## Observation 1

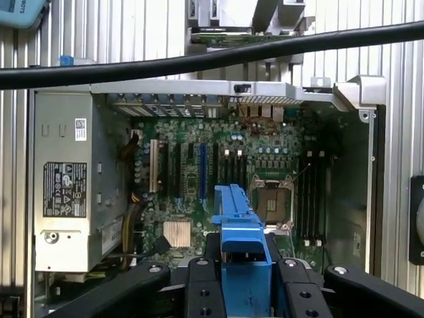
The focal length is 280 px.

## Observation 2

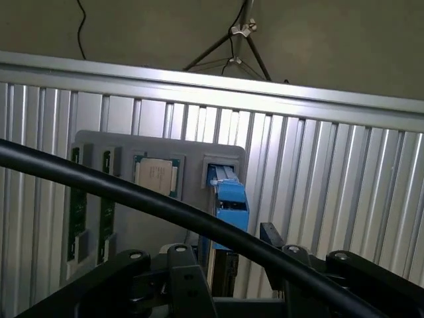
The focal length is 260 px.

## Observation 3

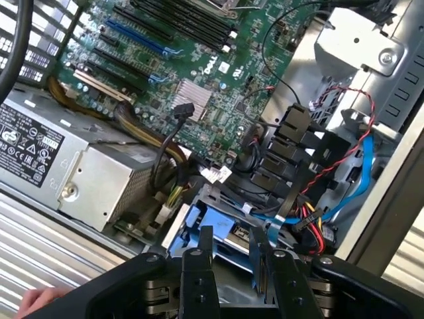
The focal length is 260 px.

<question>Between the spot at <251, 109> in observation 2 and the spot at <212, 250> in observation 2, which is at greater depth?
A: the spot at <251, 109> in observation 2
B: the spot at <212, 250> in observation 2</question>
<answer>A</answer>
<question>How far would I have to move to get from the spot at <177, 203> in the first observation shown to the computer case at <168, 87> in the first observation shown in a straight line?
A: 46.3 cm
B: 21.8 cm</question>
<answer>B</answer>
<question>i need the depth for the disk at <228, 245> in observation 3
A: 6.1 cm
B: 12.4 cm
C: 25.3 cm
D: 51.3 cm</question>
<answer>C</answer>
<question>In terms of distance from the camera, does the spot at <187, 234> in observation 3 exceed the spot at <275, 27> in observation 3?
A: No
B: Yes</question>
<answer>A</answer>
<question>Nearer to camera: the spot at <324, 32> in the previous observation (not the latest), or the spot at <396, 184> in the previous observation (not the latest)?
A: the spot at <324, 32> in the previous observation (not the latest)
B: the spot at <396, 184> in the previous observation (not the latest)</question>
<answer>B</answer>
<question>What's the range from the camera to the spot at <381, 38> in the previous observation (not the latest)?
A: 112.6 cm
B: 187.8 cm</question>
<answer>A</answer>
